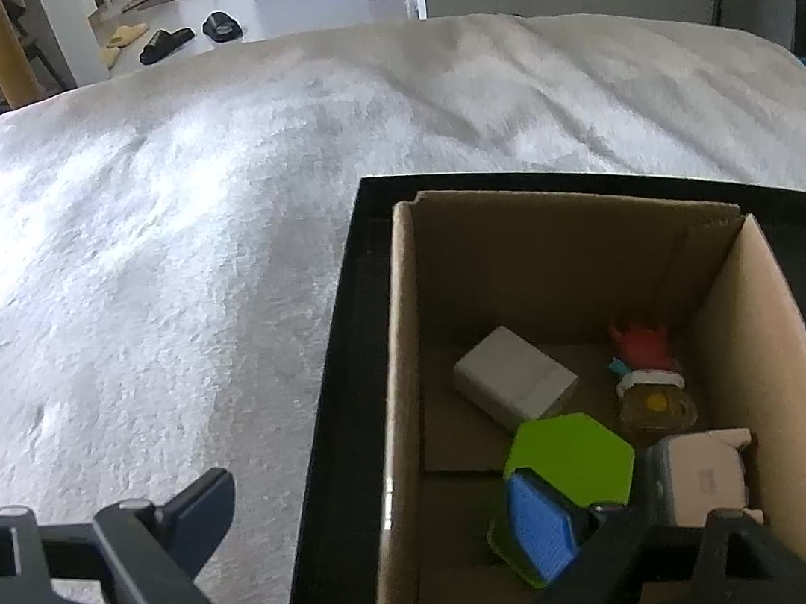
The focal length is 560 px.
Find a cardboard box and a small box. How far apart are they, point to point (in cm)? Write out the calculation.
Cardboard box: at (775, 325), depth ≈ 17.4 cm
Small box: at (514, 377), depth ≈ 23.9 cm
Gap across the image ≈ 9.6 cm
Depth gap = 23.9 - 17.4 = 6.5 cm
Distance = sqrt(gap across the image^2 + depth gap^2) = sqrt(9.6^2 + 6.5^2) = 11.6 cm
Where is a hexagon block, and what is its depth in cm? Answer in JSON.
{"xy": [572, 458], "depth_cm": 18.6}
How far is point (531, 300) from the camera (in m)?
0.250
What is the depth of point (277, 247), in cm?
34.9
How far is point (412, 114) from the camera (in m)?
0.444
